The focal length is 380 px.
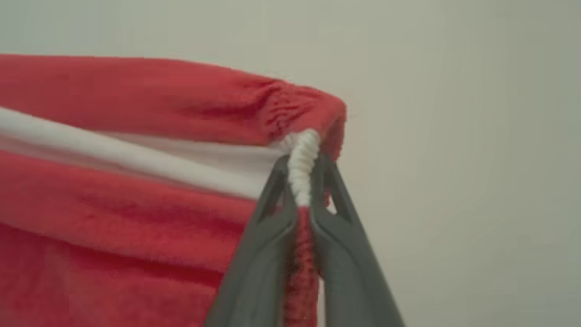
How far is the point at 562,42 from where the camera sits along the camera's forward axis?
0.952 ft

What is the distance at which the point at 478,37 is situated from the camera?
30.9 cm

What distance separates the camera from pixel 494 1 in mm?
305

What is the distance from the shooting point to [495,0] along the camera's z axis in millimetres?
305

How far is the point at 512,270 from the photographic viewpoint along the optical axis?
1.034ft

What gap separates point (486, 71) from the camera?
308mm
